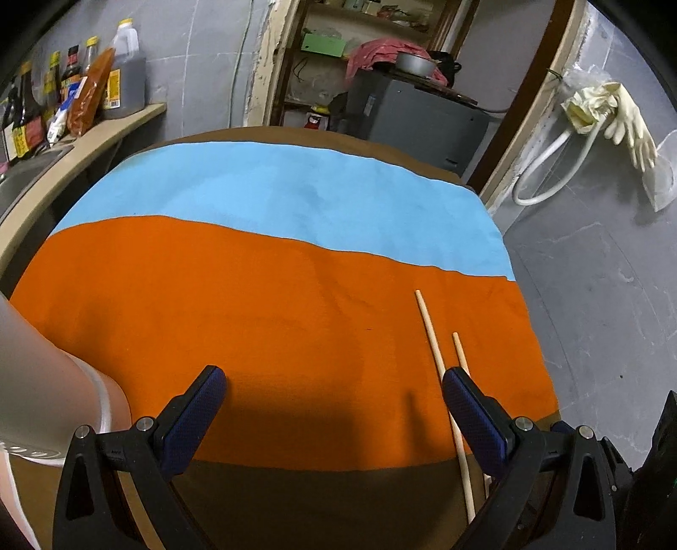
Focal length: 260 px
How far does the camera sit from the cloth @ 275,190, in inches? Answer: The camera is separated from the cloth @ 275,190 by 8.3 in.
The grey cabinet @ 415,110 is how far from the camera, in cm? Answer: Looking through the camera, the grey cabinet @ 415,110 is about 74.7 cm away.
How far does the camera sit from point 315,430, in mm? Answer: Measured from the camera, point 315,430 is 120 mm away.
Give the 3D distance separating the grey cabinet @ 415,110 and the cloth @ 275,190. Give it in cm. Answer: The distance of the grey cabinet @ 415,110 from the cloth @ 275,190 is about 86.6 cm.
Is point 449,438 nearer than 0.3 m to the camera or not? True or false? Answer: True.
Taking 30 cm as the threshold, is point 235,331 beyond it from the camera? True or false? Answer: False.
